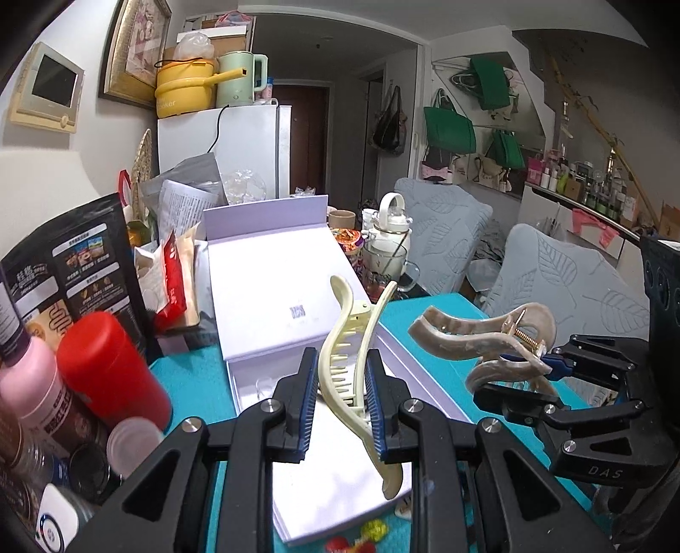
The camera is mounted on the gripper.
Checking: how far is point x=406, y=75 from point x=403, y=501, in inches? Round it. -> about 94 in
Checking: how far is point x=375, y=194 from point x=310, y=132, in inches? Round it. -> about 65 in
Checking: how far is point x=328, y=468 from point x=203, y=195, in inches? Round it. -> about 19 in
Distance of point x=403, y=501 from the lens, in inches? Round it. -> about 8 in
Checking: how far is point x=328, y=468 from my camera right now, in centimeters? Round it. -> about 24 cm
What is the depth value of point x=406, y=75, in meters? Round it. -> about 1.53 m
